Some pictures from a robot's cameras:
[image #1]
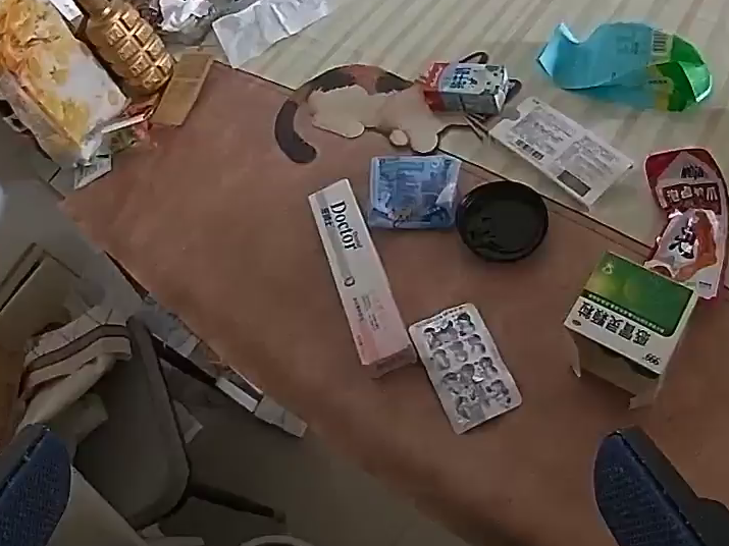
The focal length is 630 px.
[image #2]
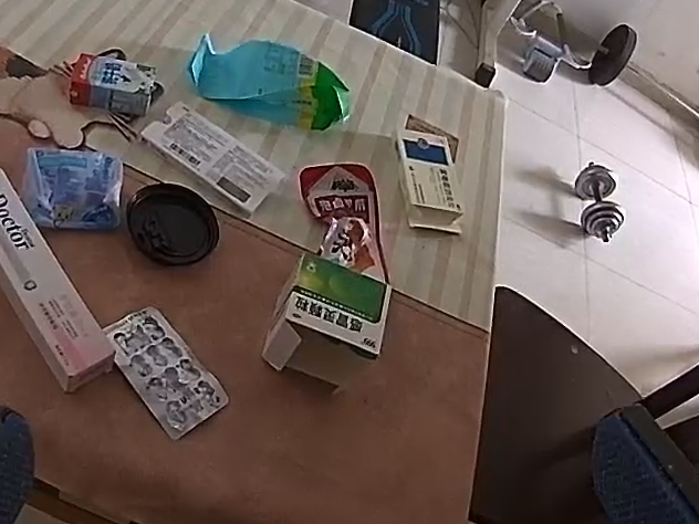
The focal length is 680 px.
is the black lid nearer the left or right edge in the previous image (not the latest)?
Right
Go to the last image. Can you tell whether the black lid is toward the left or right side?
Left
